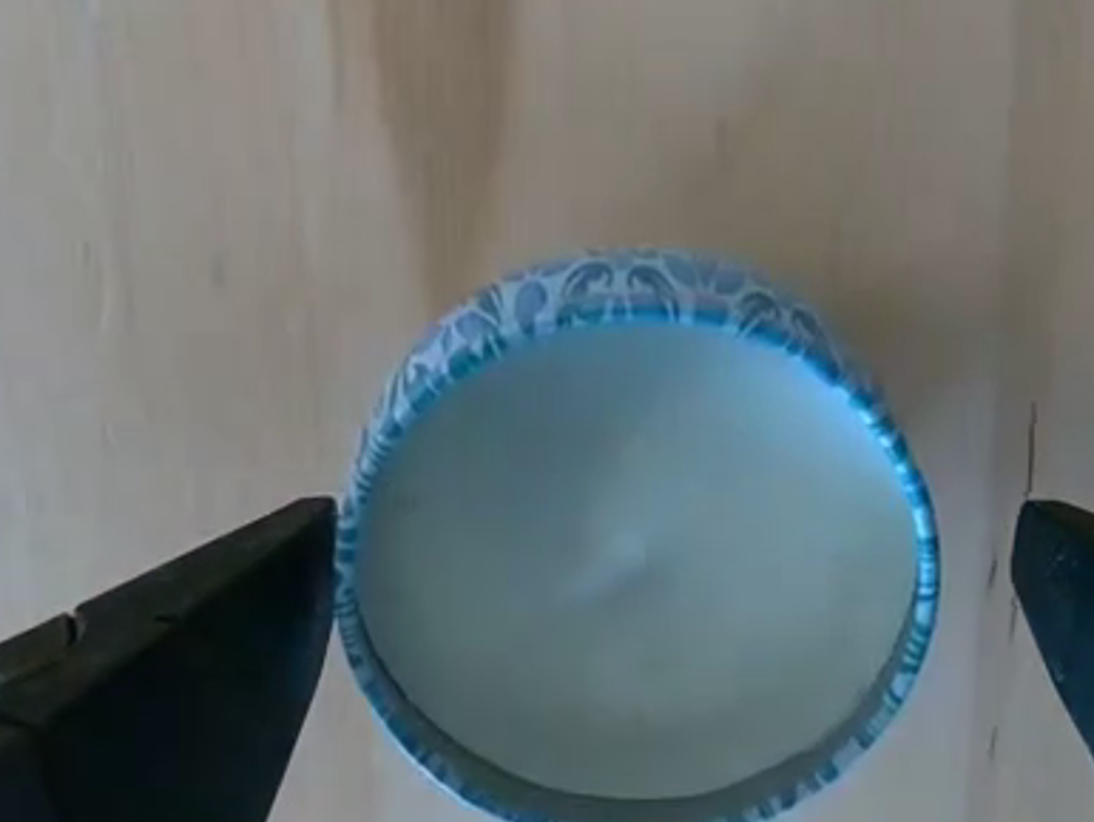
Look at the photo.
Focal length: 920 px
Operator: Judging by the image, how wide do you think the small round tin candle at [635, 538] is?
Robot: 5.9 cm
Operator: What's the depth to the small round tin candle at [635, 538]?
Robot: 9.6 cm
